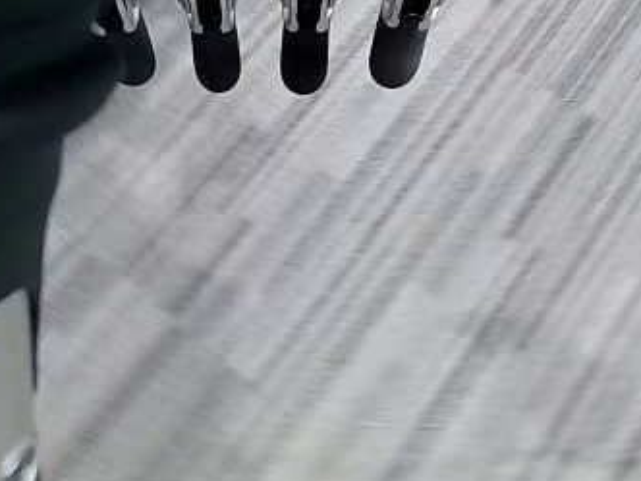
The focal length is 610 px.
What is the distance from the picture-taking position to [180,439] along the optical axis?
1.947 feet

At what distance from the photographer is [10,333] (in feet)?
0.24

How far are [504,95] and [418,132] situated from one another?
10.7 centimetres

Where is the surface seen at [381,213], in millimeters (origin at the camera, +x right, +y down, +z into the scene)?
(64, -30, 663)

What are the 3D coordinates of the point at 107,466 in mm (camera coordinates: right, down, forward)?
(-207, 218, 583)

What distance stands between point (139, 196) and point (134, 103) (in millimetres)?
118

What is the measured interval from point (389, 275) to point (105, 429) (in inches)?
12.78

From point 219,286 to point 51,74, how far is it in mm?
583

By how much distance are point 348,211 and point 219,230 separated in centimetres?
14.2

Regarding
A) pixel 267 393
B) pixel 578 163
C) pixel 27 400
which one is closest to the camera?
pixel 27 400

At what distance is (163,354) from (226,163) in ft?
0.72

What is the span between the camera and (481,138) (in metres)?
0.69

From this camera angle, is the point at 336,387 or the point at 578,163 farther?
the point at 578,163

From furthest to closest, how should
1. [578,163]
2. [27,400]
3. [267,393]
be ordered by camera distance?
1. [578,163]
2. [267,393]
3. [27,400]

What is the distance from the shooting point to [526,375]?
62.0cm

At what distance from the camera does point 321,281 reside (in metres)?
0.64

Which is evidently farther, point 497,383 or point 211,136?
point 211,136

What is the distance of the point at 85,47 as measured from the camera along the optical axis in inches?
2.61

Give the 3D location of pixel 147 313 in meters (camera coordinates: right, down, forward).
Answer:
(-0.181, 0.077, 0.626)

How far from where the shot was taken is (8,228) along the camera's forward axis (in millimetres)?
67

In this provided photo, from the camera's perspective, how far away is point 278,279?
64.1 centimetres

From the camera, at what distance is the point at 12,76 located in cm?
5.9
